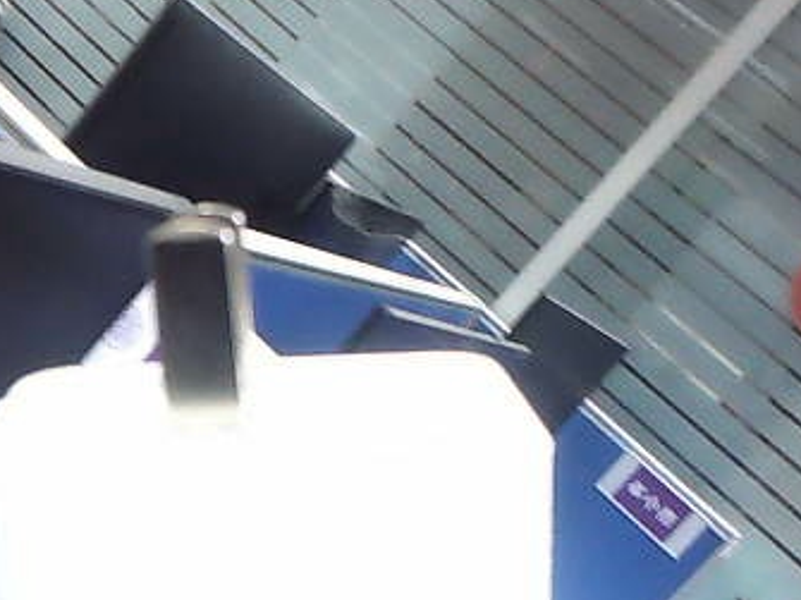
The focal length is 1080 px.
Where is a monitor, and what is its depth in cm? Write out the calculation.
Position in the image: (197, 120)
Endpoints: (120, 68), (302, 208)
Size in pixels = √((302 - 120)² + (208 - 68)²) = 230 px
True size ≈ 28.2 cm
Depth = focal length · true size / size in pixels = 1080 · 28.2 / 230 = 132.4 cm
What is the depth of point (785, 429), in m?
1.610
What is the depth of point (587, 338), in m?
1.522
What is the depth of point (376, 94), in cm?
191.1
